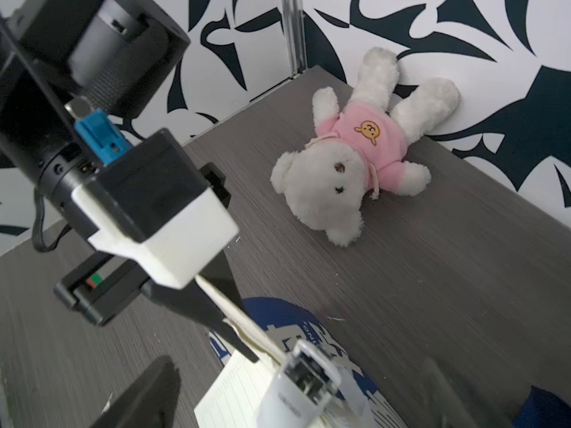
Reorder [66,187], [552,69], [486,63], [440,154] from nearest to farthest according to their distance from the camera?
[66,187] < [552,69] < [486,63] < [440,154]

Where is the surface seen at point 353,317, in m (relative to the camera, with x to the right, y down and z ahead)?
(0.090, 0.124, 0.424)

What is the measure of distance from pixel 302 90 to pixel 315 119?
209 millimetres

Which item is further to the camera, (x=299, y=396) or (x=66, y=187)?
(x=66, y=187)

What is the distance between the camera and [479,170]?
0.510 m

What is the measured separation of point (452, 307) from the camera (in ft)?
1.339

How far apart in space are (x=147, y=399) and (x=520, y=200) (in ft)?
1.814

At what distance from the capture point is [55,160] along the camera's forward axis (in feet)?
0.638

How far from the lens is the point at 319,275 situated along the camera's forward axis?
1.518ft

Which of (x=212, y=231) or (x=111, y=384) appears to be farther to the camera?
(x=111, y=384)

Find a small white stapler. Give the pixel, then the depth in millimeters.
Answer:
[296, 396], 139 millimeters

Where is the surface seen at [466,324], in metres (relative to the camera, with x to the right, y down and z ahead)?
(0.226, 0.127, 0.396)

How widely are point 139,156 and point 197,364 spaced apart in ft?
1.241

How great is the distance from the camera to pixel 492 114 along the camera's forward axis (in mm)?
456

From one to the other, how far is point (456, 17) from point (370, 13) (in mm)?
165

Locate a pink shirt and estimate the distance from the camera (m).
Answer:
(382, 149), 0.464 m

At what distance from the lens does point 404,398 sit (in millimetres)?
369

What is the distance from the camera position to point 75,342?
0.474 meters

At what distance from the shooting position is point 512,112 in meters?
0.430
